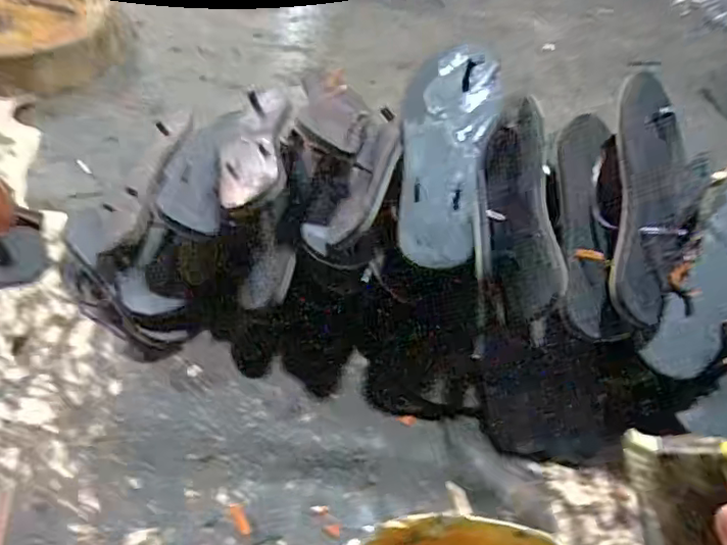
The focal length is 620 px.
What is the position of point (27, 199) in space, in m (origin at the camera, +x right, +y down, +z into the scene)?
(-0.466, -0.101, 0.859)

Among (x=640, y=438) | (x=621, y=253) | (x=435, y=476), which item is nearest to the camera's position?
(x=640, y=438)

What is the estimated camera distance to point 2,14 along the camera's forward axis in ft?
3.48

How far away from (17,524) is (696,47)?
1.38m

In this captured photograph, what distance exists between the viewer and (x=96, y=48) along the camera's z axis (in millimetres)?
1064

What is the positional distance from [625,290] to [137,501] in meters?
0.51

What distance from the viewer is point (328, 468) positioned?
2.079 ft

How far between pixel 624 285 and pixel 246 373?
403 mm

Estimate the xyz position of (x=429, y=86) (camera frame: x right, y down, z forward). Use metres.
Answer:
(0.066, -0.185, 0.617)

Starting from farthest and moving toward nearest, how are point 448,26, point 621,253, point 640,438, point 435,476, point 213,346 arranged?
1. point 448,26
2. point 213,346
3. point 435,476
4. point 621,253
5. point 640,438

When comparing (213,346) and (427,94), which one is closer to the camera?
(427,94)

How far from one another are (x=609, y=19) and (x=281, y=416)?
3.519ft

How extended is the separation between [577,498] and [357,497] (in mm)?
217

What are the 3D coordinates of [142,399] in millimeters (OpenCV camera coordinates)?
(-239, 137, 670)

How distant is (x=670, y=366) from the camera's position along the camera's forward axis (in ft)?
1.87

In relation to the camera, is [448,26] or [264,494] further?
[448,26]

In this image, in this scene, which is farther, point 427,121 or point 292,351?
point 292,351

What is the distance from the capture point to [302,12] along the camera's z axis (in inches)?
49.81

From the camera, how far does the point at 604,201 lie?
0.59m

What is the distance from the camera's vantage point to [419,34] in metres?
1.25

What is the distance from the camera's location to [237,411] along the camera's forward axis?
65.9 centimetres

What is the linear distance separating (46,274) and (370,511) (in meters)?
0.49

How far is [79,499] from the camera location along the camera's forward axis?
0.60 metres
